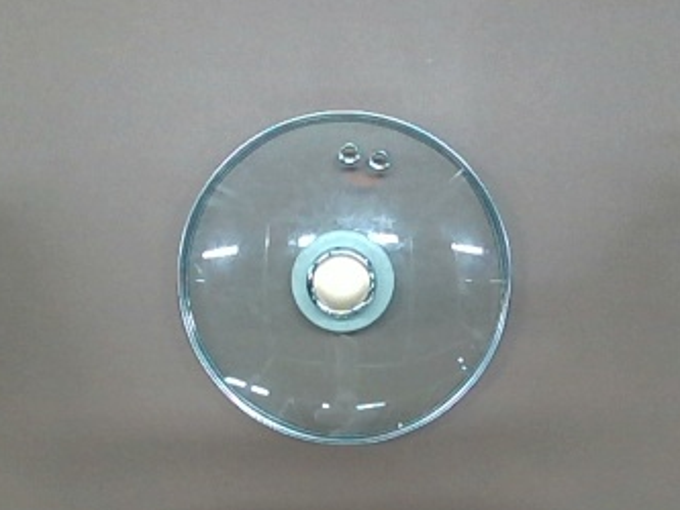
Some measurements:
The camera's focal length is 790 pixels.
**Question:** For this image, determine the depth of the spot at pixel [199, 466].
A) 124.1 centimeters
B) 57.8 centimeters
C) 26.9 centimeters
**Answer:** B)

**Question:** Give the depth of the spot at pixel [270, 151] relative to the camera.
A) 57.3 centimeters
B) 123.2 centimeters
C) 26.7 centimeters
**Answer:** A)

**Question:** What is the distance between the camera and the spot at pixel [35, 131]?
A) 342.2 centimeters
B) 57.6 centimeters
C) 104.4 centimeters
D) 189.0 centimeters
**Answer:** B)

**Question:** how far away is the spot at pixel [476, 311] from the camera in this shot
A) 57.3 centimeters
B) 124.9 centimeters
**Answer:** A)

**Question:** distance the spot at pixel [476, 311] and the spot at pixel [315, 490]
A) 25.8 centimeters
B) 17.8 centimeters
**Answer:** B)

